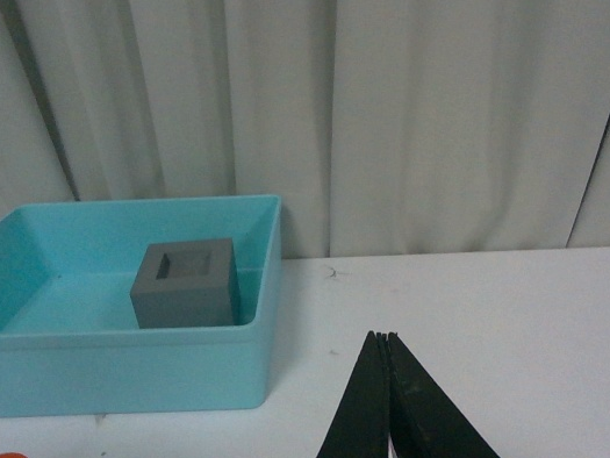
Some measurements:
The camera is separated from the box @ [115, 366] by 14.7 inches.
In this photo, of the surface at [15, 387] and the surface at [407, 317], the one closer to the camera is the surface at [15, 387].
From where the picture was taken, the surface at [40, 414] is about 16.2 inches away.
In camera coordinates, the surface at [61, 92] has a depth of 20.5 inches.
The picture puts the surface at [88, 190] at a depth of 22.9 inches.
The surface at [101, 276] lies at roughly 23.6 inches from the camera.
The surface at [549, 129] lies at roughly 19.9 inches from the camera.
